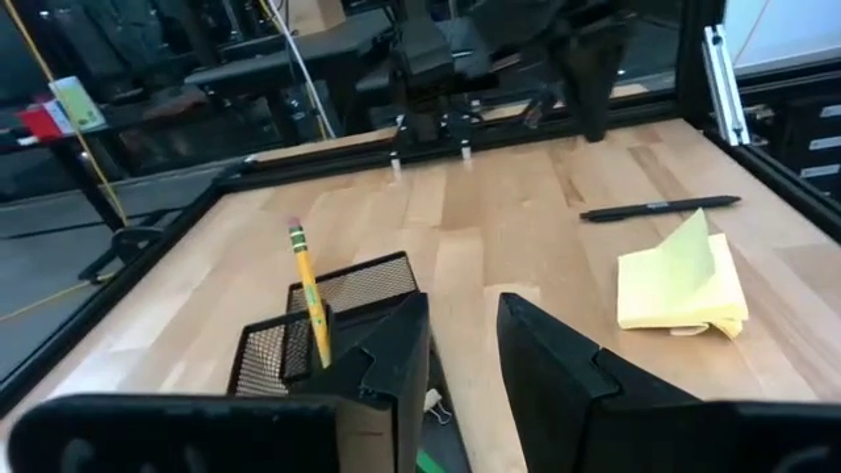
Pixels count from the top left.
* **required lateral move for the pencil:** left
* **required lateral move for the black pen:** right
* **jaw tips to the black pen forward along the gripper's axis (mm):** 318
